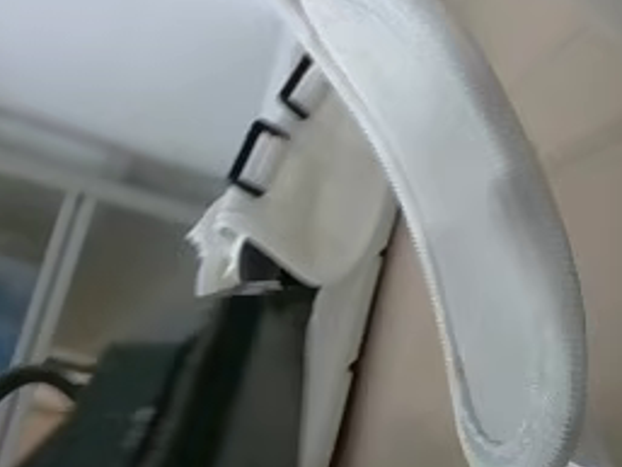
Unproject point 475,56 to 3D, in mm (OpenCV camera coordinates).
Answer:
(18, -19, 101)

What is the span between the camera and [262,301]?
89 mm

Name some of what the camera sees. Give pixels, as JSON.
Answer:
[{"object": "white strap", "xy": [439, 146]}]

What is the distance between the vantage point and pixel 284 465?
0.302 ft

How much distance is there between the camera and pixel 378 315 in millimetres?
442

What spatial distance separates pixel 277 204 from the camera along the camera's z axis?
40.3cm

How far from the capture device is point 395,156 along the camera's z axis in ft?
0.389

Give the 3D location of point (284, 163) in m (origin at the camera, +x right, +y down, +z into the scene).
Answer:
(-0.010, -0.029, 0.402)

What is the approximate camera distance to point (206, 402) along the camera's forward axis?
7.3cm

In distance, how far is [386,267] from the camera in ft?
1.463

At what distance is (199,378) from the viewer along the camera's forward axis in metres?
0.075
